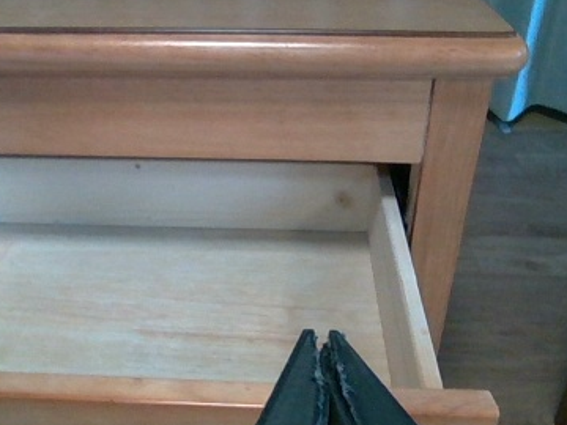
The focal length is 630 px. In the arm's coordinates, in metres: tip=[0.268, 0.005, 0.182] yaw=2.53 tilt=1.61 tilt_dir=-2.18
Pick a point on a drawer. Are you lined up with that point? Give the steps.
Drawer: at (129, 424)
Spot straight below the gripper: below the image
Gap right in the image: about -0.066 m
Gap up in the image: about 0.117 m
Image right, in the arm's axes = (cos(yaw), sin(yaw)) = (cos(2.53), sin(2.53)) = (-0.819, 0.574)
Image up, in the arm's axes = (-sin(yaw), cos(yaw)) = (-0.574, -0.819)
Move = gap right * image right + gap up * image up = -0.066 * (-0.819, 0.574) + 0.117 * (-0.574, -0.819) = (-0.013, -0.134) m
New position = tip + move = (0.268, 0.005) + (-0.013, -0.134) = (0.255, -0.129) m
Distance to move = sqrt((-0.013)^2 + (-0.134)^2) = 0.135 m
Lined up (within 0.02 m)? 0.135 >= 0.02, so no
